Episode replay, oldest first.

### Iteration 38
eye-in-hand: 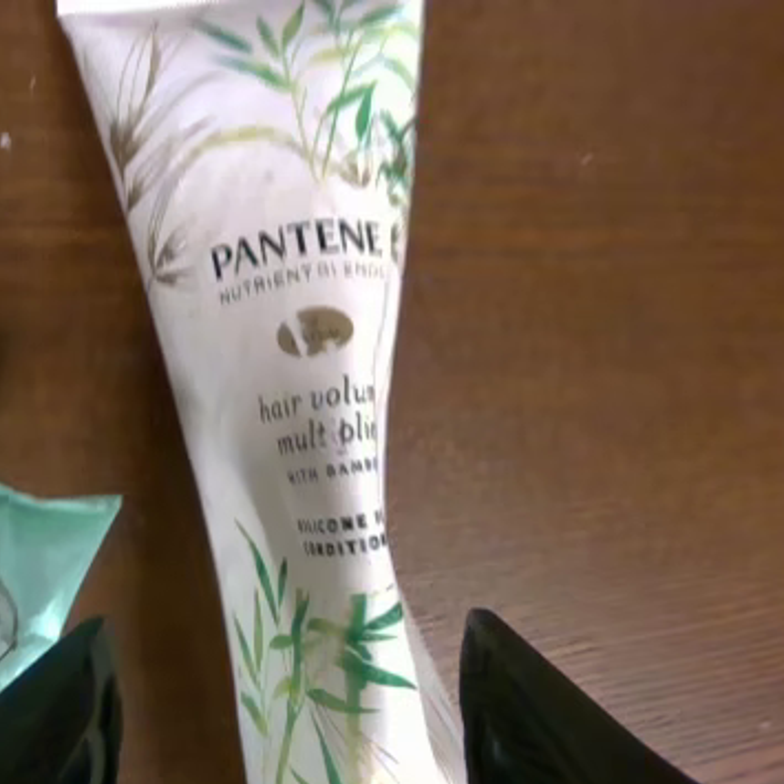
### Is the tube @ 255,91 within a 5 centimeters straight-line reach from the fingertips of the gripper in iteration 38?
no


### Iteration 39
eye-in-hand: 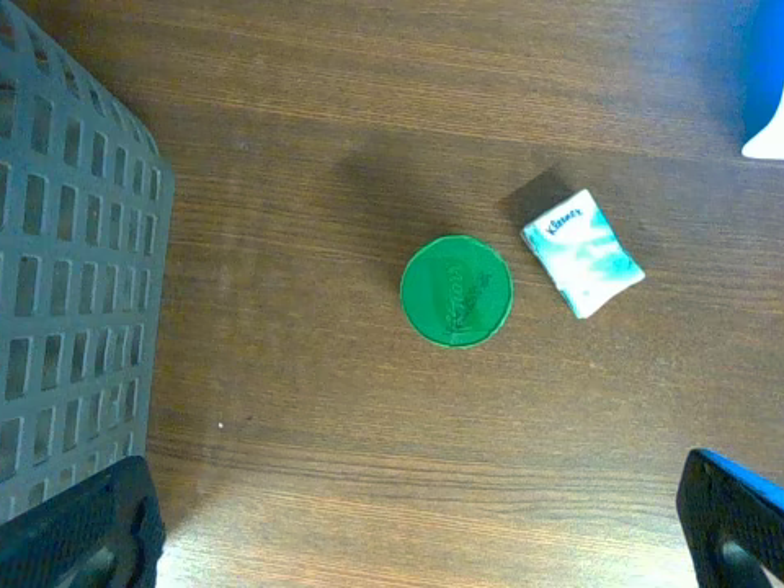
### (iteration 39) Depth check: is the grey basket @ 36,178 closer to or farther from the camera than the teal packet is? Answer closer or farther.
closer

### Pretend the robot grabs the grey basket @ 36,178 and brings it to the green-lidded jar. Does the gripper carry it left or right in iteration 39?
right

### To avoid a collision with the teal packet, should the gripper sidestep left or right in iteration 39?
left

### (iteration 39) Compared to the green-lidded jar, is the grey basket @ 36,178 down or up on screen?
up

